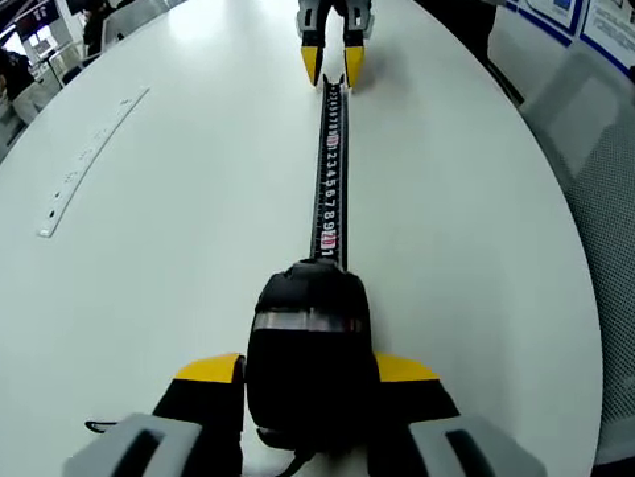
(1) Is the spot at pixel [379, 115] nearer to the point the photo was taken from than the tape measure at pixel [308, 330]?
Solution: no
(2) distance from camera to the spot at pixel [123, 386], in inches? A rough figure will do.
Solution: ~6 in
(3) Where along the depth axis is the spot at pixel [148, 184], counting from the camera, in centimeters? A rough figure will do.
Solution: ~24 cm
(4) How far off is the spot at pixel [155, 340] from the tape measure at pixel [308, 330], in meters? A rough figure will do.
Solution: ~0.14 m
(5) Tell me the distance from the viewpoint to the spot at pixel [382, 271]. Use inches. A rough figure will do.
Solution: ~7 in
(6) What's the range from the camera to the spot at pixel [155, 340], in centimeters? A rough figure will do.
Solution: ~16 cm
